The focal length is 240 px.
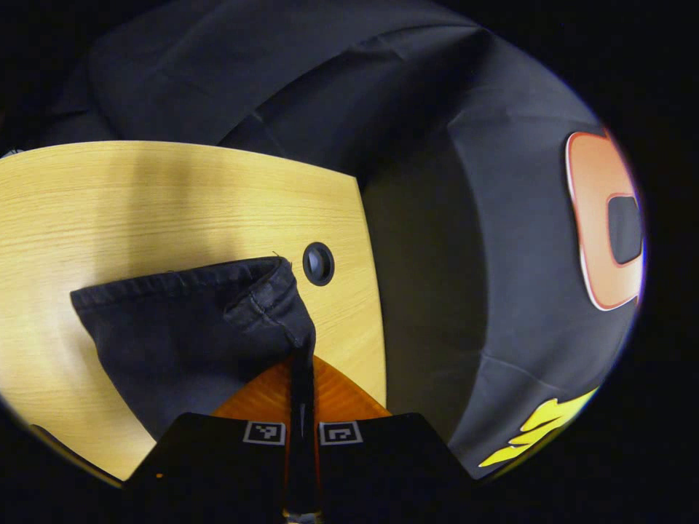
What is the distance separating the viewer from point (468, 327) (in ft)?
1.112

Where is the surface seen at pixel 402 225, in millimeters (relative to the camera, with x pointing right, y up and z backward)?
(96, 74, -408)

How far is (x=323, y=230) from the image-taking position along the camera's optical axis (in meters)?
0.338

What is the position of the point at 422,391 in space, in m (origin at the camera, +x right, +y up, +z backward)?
(0.168, -0.301, -0.404)

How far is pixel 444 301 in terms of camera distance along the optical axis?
0.369 meters

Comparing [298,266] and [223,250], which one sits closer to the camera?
[223,250]

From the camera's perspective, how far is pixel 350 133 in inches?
16.78

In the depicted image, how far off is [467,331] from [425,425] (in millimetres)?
333

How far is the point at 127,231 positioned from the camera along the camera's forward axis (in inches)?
4.86

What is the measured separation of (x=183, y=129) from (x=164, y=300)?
25.34 inches

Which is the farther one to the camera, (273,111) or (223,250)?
(273,111)

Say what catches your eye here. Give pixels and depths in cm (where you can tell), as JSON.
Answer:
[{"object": "cuff", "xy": [269, 295]}, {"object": "dark jeans", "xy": [170, 342], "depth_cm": 12.9}, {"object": "wooden table", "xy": [60, 212]}]

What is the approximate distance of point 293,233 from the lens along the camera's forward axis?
286 mm

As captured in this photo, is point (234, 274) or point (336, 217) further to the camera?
point (336, 217)

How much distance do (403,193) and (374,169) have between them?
82 millimetres

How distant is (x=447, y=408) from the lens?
35.8 cm

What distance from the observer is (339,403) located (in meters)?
0.086

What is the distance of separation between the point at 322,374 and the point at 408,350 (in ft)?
1.189
